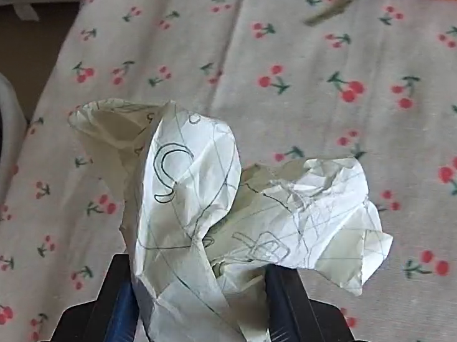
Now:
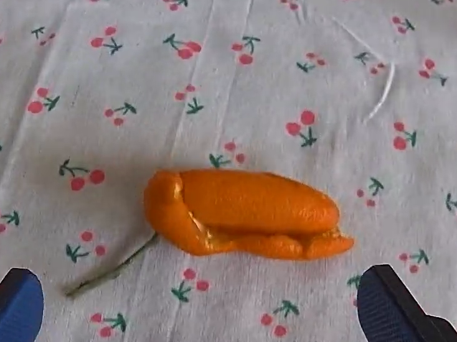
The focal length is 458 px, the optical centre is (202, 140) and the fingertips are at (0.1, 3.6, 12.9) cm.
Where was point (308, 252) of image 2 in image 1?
out of view
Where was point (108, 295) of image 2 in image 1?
[337, 23]
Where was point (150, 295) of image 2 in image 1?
[365, 22]
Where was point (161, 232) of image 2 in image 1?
out of view
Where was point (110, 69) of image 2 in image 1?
out of view
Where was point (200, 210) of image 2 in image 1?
out of view
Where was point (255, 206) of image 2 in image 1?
out of view
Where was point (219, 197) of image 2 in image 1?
out of view
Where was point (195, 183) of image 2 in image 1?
out of view
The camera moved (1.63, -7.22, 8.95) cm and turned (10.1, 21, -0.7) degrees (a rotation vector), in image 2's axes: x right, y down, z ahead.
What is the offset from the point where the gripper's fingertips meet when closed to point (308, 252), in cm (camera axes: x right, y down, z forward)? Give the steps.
Same point in image 1: out of view, so can't triangulate
Depth ≈ 14.6 cm
Right of the camera ≈ 3.5 cm
Down from the camera ≈ 3.7 cm
Offset = (right, down, depth) - fingertips = (3.5, 3.7, 14.6) - (0.1, 3.6, 12.9) = (3.4, 0.1, 1.7) cm
Between the fingers? no
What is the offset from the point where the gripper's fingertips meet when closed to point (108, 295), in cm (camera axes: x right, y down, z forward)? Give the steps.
Same point in image 1: (337, 23)
Lens distortion: too large to triangulate
Depth ≈ 14.8 cm
Right of the camera ≈ -3.2 cm
Down from the camera ≈ 5.3 cm
Offset = (right, down, depth) - fingertips = (-3.2, 5.3, 14.8) - (0.1, 3.6, 12.9) = (-3.3, 1.7, 1.9) cm
Between the fingers? no
